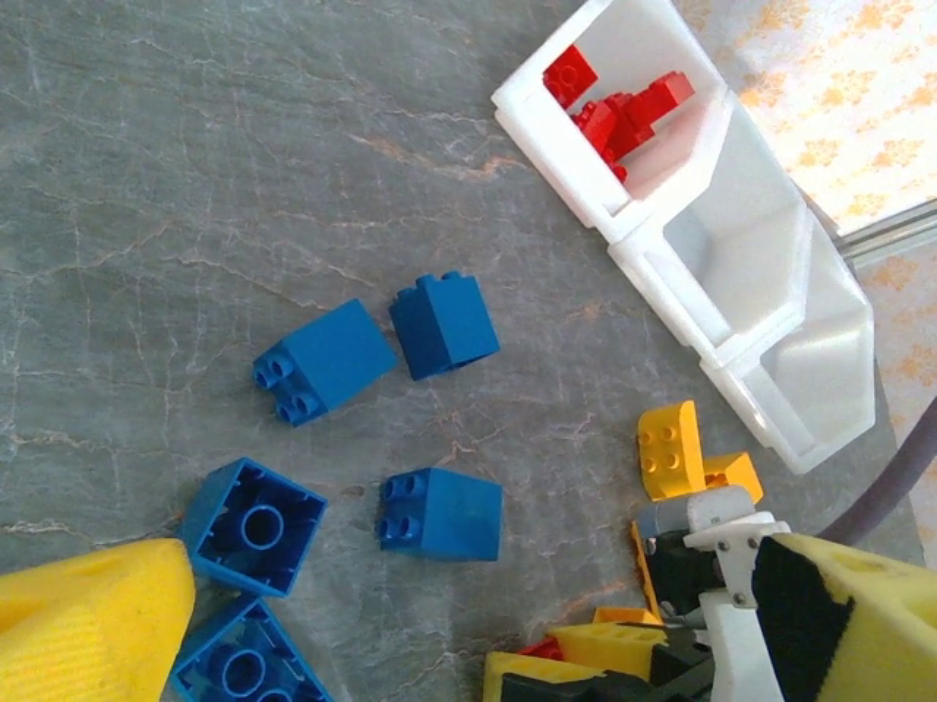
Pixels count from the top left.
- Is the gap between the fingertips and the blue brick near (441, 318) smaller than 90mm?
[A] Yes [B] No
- B
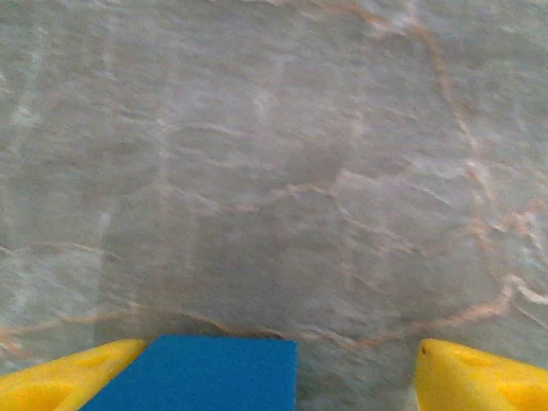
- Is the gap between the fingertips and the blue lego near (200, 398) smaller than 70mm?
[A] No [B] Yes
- B
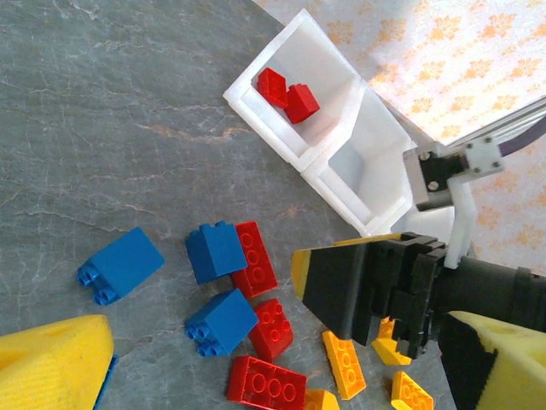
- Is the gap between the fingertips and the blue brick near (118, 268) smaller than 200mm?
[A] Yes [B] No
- A
